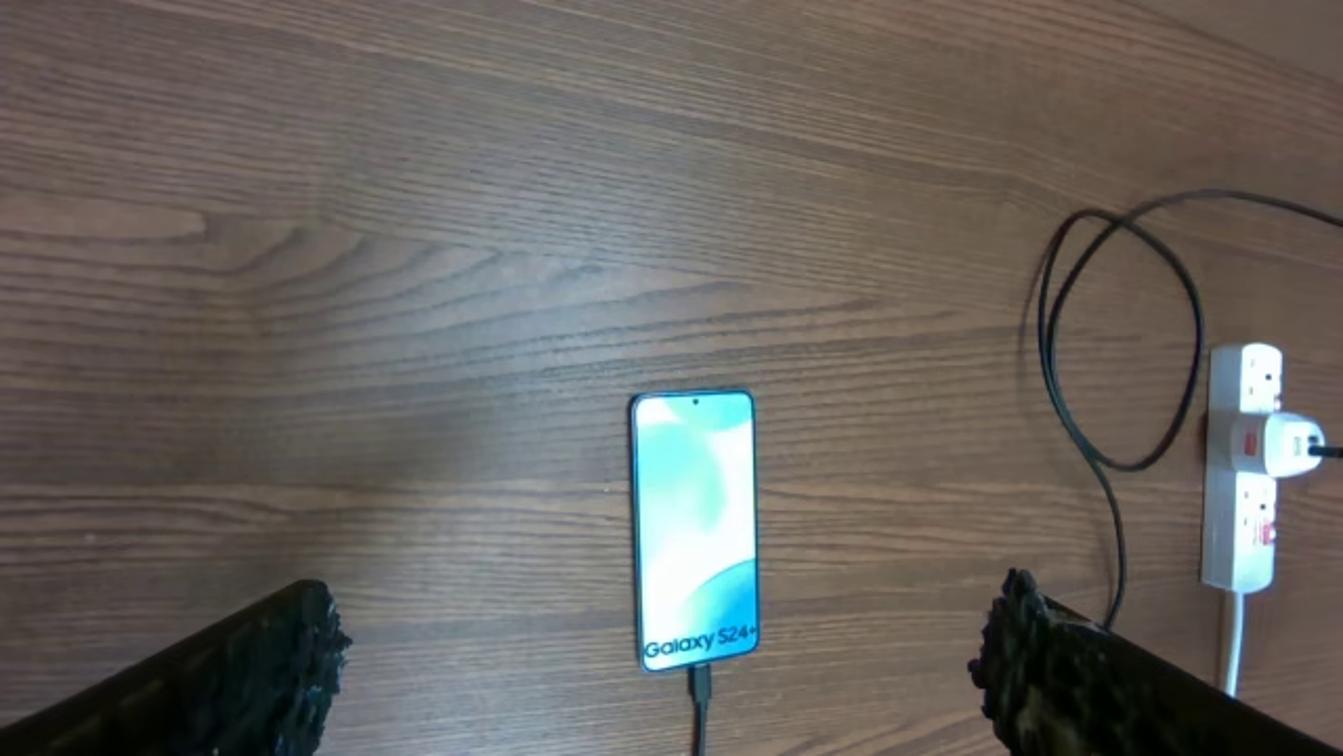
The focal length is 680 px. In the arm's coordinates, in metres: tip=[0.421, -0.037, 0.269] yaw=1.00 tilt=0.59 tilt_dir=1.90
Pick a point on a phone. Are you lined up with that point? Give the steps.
Phone: pixel (693, 427)
Going straight down, the gripper lands at: (462, 441)
Offset right in the picture ≈ 0.126 m
Offset up in the picture ≈ 0.006 m
Picture right, in the arm's axes = (cos(yaw), sin(yaw)) = (cos(1.00), sin(1.00)) = (0.540, 0.841)
Picture up, in the arm's axes = (-sin(yaw), cos(yaw)) = (-0.841, 0.540)
Move = offset right × picture right + offset up × picture up = 0.126 × (0.540, 0.841) + 0.006 × (-0.841, 0.540) = (0.063, 0.109) m
Target = tip + move = (0.421, -0.037) + (0.063, 0.109) = (0.484, 0.072) m
Distance to move = √(0.063² + 0.109²) = 0.126 m
Lined up (within 0.02 m)? 0.126 ≥ 0.02, so no
